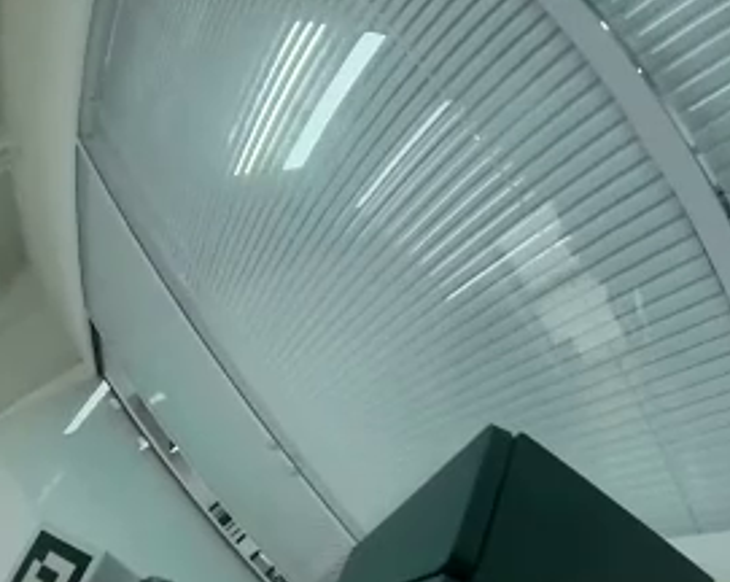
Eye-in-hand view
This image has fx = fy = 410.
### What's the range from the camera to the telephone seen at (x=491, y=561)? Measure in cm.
8 centimetres from the camera.

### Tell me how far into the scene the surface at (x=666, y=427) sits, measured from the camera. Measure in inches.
About 16 inches.

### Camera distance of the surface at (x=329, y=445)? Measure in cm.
Roughly 92 centimetres.

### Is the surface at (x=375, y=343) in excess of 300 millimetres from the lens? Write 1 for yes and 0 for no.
1

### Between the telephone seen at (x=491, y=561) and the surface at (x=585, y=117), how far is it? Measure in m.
They're about 0.45 metres apart.

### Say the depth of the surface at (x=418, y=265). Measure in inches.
It's roughly 23 inches from the lens.

